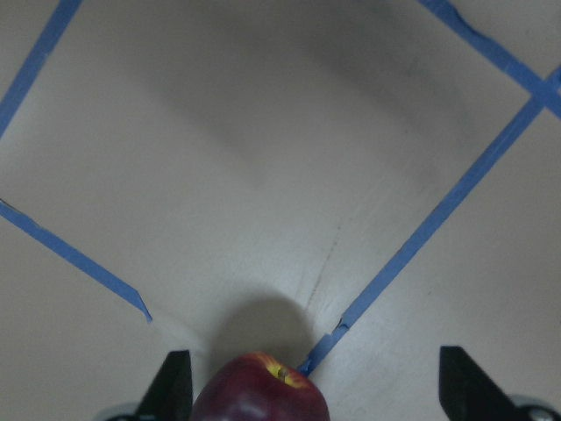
How much space is there between your fingertips and the apple? Report lengths in meters. Answer in JSON. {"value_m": 0.076}
